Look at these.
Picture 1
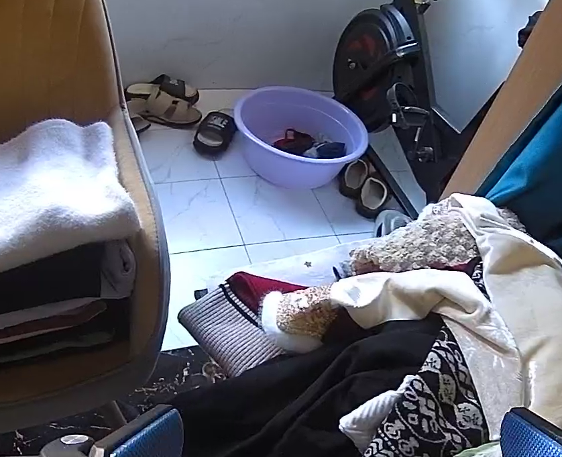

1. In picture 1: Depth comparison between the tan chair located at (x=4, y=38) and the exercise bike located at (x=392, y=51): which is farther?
exercise bike
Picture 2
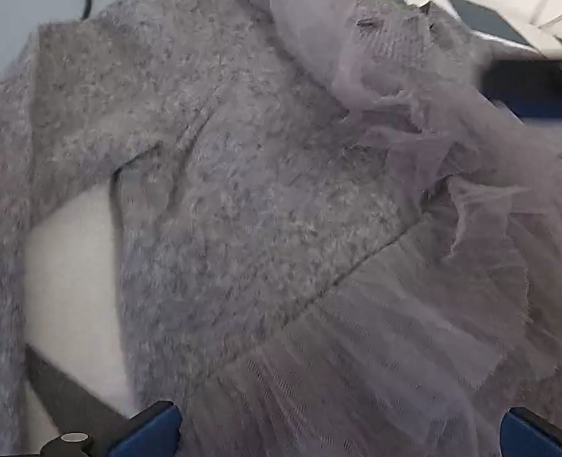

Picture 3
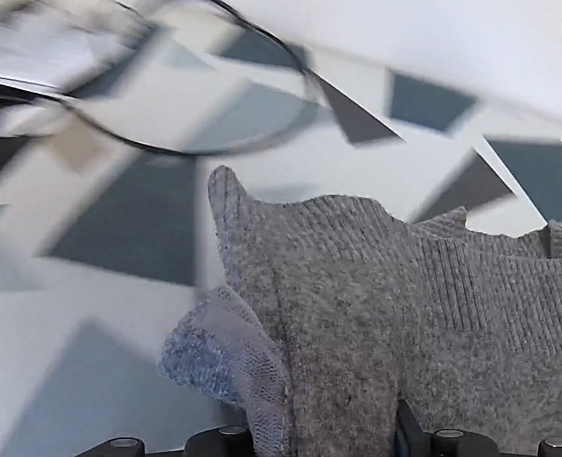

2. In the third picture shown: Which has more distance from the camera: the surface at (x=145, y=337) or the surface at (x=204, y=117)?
surface at (x=204, y=117)
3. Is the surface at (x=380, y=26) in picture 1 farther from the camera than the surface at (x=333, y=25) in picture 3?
yes
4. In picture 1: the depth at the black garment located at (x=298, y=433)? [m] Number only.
0.49
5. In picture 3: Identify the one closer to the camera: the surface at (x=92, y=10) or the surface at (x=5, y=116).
surface at (x=5, y=116)
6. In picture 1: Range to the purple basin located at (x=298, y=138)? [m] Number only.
1.78
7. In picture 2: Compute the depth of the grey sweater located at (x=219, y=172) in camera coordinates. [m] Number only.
0.22
